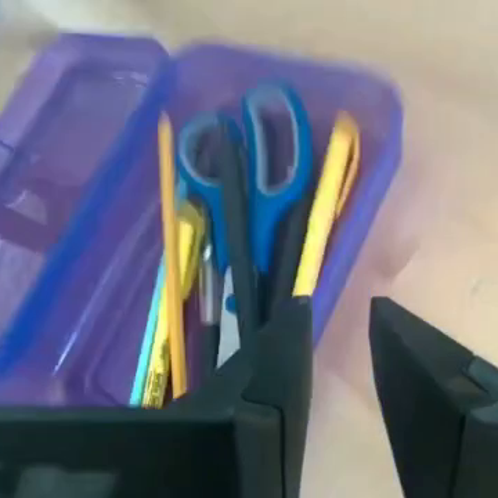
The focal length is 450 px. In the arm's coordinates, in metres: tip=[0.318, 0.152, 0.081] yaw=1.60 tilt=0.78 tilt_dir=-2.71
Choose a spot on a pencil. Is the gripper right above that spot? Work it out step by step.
Pencil: pixel (173, 295)
Spot straight below the gripper: (405, 363)
Error right in the image: about -0.103 m
Error up in the image: about 0.032 m
Image right, in the arm's axes = (cos(yaw), sin(yaw)) = (cos(1.60), sin(1.60)) = (-0.029, 1.000)
Image up, in the arm's axes = (-sin(yaw), cos(yaw)) = (-1.000, -0.029)
Move = error right * image right + error up * image up = -0.103 * (-0.029, 1.000) + 0.032 * (-1.000, -0.029) = (-0.029, -0.104) m
New position = tip + move = (0.318, 0.152) + (-0.029, -0.104) = (0.289, 0.048) m
Distance to move = sqrt((-0.029)^2 + (-0.104)^2) = 0.108 m
Lined up (within 0.02 m)? 0.108 >= 0.02, so no
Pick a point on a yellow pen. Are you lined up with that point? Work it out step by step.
Yellow pen: pixel (343, 151)
Spot straight below the gripper: (405, 363)
Error right in the image: about -0.018 m
Error up in the image: about 0.096 m
Image right, in the arm's axes = (cos(yaw), sin(yaw)) = (cos(1.60), sin(1.60)) = (-0.029, 1.000)
Image up, in the arm's axes = (-sin(yaw), cos(yaw)) = (-1.000, -0.029)
Move = error right * image right + error up * image up = -0.018 * (-0.029, 1.000) + 0.096 * (-1.000, -0.029) = (-0.095, -0.021) m
New position = tip + move = (0.318, 0.152) + (-0.095, -0.021) = (0.223, 0.131) m
Distance to move = sqrt((-0.095)^2 + (-0.021)^2) = 0.097 m
Lined up (within 0.02 m)? 0.097 >= 0.02, so no
